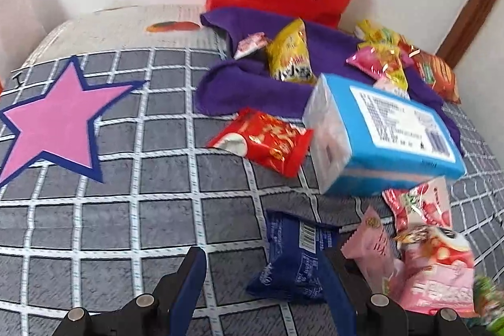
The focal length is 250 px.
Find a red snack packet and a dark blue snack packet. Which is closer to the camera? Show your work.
Red snack packet: at (266, 143), depth ≈ 17.8 cm
Dark blue snack packet: at (295, 260), depth ≈ 13.7 cm
Depths: 13.7 < 17.8
Closer to the camera: dark blue snack packet
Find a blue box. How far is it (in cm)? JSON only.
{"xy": [387, 135], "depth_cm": 16.4}
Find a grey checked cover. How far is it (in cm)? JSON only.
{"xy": [105, 224], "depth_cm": 13.7}
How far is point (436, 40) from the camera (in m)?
0.508
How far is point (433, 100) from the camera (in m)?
0.307
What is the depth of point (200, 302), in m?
0.130
